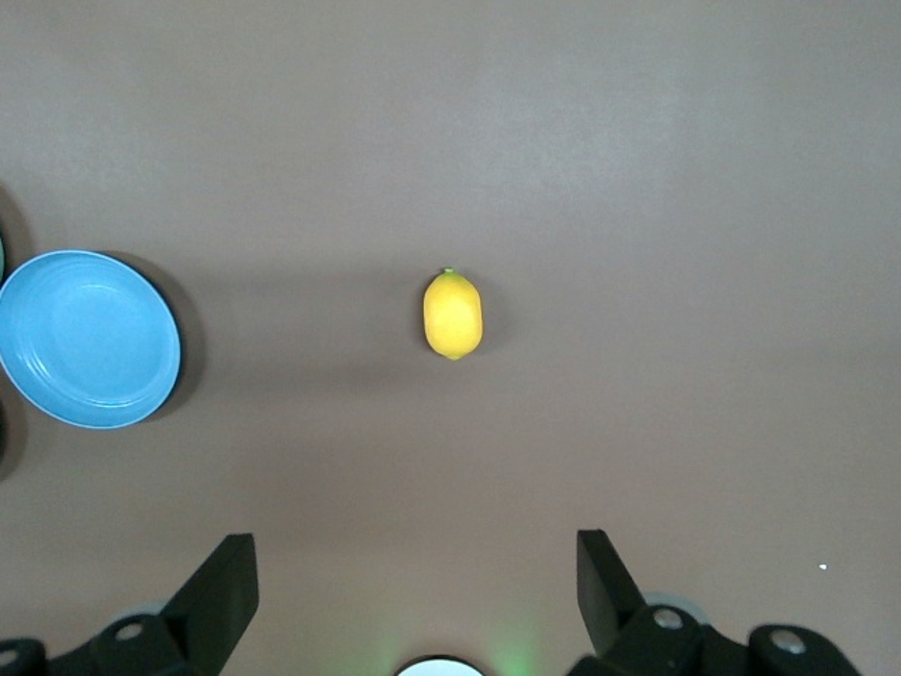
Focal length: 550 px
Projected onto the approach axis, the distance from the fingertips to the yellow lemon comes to 0.380 m.
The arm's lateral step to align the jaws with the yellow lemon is 0.013 m right.
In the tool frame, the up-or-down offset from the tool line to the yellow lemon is 0.052 m up.
